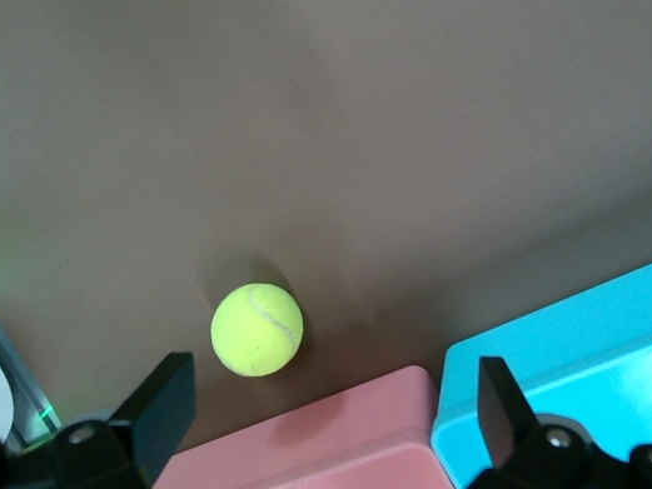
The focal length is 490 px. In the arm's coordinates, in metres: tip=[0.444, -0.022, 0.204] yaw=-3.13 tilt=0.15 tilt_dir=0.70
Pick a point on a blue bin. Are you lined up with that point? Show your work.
Blue bin: pixel (620, 339)
Spot straight below the gripper: (385, 215)
Gap right in the image: about 0.138 m
Gap up in the image: about -0.048 m
Image right, in the arm's axes = (cos(yaw), sin(yaw)) = (cos(-3.13), sin(-3.13)) = (-1.000, -0.012)
Image up, in the arm's axes = (-sin(yaw), cos(yaw)) = (0.012, -1.000)
Move = gap right * image right + gap up * image up = 0.138 * (-1.000, -0.012) + (-0.048) * (0.012, -1.000) = (-0.139, 0.046) m
Goal = tip + move = (0.444, -0.022) + (-0.139, 0.046) = (0.305, 0.024) m
Distance to move = sqrt((-0.139)^2 + 0.046^2) = 0.146 m
Lined up (within 0.02 m)? 0.146 >= 0.02, so no
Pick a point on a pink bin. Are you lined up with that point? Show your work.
Pink bin: pixel (332, 433)
Spot straight below the gripper: (385, 215)
Gap right in the image: about -0.034 m
Gap up in the image: about -0.143 m
Image right, in the arm's axes = (cos(yaw), sin(yaw)) = (cos(-3.13), sin(-3.13)) = (-1.000, -0.012)
Image up, in the arm's axes = (-sin(yaw), cos(yaw)) = (0.012, -1.000)
Move = gap right * image right + gap up * image up = -0.034 * (-1.000, -0.012) + (-0.143) * (0.012, -1.000) = (0.032, 0.143) m
Goal = tip + move = (0.444, -0.022) + (0.032, 0.143) = (0.476, 0.121) m
Distance to move = sqrt(0.032^2 + 0.143^2) = 0.147 m
Lined up (within 0.02 m)? 0.147 >= 0.02, so no
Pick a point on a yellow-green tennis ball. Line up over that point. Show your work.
Yellow-green tennis ball: pixel (258, 328)
Spot straight below the gripper: (385, 215)
Gap right in the image: about -0.087 m
Gap up in the image: about -0.072 m
Image right, in the arm's axes = (cos(yaw), sin(yaw)) = (cos(-3.13), sin(-3.13)) = (-1.000, -0.012)
Image up, in the arm's axes = (-sin(yaw), cos(yaw)) = (0.012, -1.000)
Move = gap right * image right + gap up * image up = -0.087 * (-1.000, -0.012) + (-0.072) * (0.012, -1.000) = (0.086, 0.073) m
Goal = tip + move = (0.444, -0.022) + (0.086, 0.073) = (0.530, 0.051) m
Distance to move = sqrt(0.086^2 + 0.073^2) = 0.113 m
Lined up to begin with (within 0.02 m)? 0.113 >= 0.02, so no
